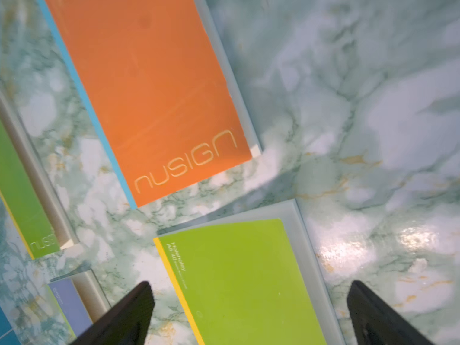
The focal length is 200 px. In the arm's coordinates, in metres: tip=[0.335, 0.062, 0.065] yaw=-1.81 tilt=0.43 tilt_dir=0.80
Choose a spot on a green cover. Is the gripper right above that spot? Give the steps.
Green cover: pixel (234, 273)
Spot straight below the gripper: (271, 234)
Gap right in the image: about -0.029 m
Gap up in the image: about -0.040 m
Image right, in the arm's axes = (cos(yaw), sin(yaw)) = (cos(-1.81), sin(-1.81)) = (-0.237, -0.972)
Image up, in the arm's axes = (-sin(yaw), cos(yaw)) = (0.972, -0.237)
Move = gap right * image right + gap up * image up = -0.029 * (-0.237, -0.972) + (-0.040) * (0.972, -0.237) = (-0.032, 0.038) m
Target = tip + move = (0.335, 0.062) + (-0.032, 0.038) = (0.303, 0.100) m
Length of the move = sqrt((-0.032)^2 + 0.038^2) = 0.050 m
Lined up (within 0.02 m)? 0.050 >= 0.02, so no
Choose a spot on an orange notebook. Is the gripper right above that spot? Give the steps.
Orange notebook: pixel (158, 87)
Spot straight below the gripper: (271, 234)
Gap right in the image: about -0.088 m
Gap up in the image: about 0.096 m
Image right, in the arm's axes = (cos(yaw), sin(yaw)) = (cos(-1.81), sin(-1.81)) = (-0.237, -0.972)
Image up, in the arm's axes = (-sin(yaw), cos(yaw)) = (0.972, -0.237)
Move = gap right * image right + gap up * image up = -0.088 * (-0.237, -0.972) + 0.096 * (0.972, -0.237) = (0.114, 0.063) m
Target = tip + move = (0.335, 0.062) + (0.114, 0.063) = (0.449, 0.125) m
Length of the move = sqrt(0.114^2 + 0.063^2) = 0.130 m
Lined up (within 0.02 m)? 0.130 >= 0.02, so no
